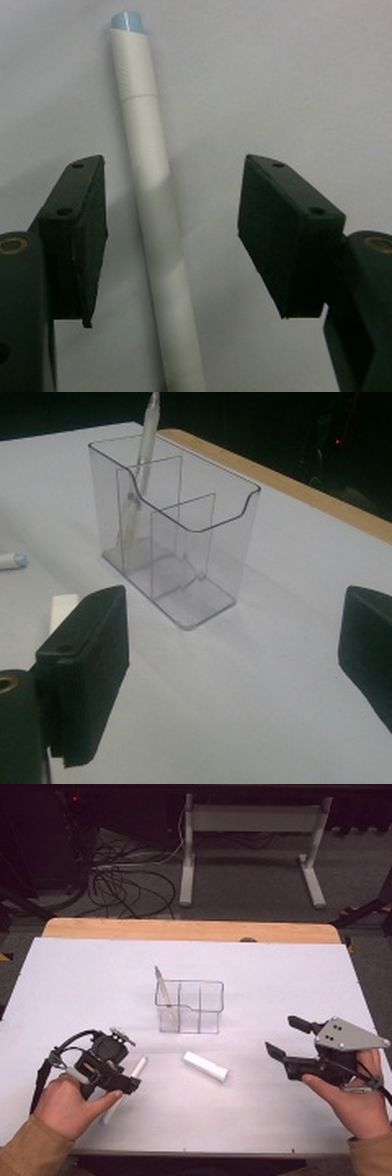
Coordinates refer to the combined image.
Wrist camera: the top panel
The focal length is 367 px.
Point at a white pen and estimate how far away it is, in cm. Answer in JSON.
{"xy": [153, 209], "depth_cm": 12.0}
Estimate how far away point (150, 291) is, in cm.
13.0
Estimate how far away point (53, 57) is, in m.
0.127
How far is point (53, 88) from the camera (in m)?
0.127
